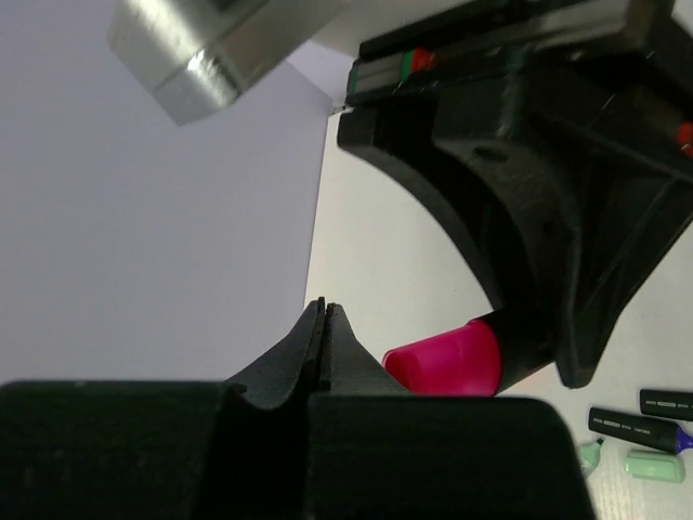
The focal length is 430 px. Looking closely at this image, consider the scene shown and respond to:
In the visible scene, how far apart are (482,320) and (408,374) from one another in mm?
35

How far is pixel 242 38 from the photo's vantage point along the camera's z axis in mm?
68

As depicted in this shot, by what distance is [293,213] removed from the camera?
77.4 centimetres

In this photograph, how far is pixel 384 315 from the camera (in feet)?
2.135

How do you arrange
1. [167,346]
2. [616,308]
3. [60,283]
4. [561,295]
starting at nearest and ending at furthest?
[561,295], [616,308], [60,283], [167,346]

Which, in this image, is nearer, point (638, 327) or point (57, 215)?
point (638, 327)

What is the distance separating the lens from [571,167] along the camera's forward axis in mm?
98

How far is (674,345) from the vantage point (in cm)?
42.3

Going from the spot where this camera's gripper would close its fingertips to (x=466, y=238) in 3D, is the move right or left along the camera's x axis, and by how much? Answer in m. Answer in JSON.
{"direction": "right", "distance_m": 0.046}

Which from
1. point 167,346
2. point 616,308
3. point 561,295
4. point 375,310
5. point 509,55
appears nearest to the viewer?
point 509,55

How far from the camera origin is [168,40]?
0.069 m

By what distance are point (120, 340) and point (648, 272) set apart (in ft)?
1.756

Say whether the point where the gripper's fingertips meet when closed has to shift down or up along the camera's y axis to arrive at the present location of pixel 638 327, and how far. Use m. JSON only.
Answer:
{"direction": "down", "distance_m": 0.051}

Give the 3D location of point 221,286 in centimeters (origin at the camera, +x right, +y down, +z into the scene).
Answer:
(-18.5, 3.6, 63.4)

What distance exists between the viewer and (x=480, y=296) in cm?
56.6

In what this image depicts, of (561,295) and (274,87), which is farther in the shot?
(274,87)

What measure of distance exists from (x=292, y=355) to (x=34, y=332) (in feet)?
1.561

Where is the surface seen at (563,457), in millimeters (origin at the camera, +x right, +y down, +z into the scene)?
(17, 15, 32)

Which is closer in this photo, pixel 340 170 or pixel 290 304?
pixel 290 304

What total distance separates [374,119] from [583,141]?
5.1cm

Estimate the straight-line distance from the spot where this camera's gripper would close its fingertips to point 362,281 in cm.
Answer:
55.0

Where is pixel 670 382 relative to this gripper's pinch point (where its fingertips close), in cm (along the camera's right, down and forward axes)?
(33.0, 10.2, 26.7)

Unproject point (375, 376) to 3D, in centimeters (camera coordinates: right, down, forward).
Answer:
(0.6, 2.3, 8.4)

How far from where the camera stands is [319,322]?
120 millimetres

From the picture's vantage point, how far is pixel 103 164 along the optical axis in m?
0.520

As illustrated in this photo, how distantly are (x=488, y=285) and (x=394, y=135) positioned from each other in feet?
0.220

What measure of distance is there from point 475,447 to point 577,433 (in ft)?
1.683
